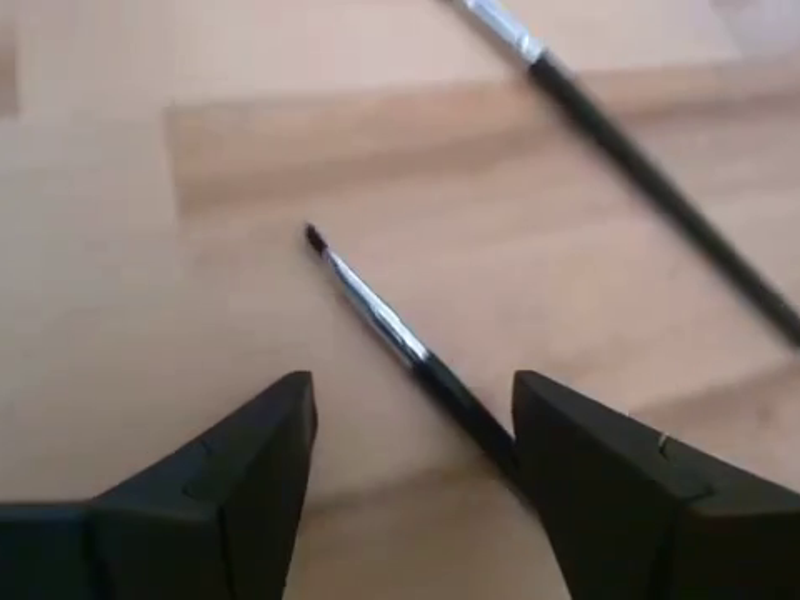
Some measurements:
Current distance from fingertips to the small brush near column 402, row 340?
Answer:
1.5 centimetres
